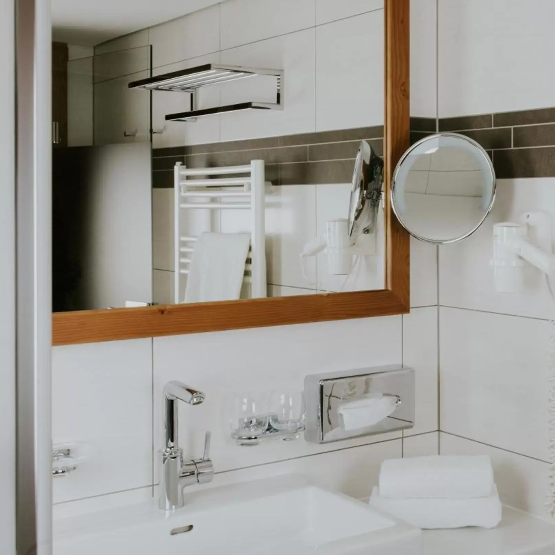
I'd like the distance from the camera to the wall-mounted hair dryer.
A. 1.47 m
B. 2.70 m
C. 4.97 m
B
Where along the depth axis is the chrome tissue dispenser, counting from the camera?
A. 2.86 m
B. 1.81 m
A
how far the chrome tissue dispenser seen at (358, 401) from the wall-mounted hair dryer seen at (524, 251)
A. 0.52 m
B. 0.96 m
A
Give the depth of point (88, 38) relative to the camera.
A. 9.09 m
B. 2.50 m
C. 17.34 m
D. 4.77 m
B
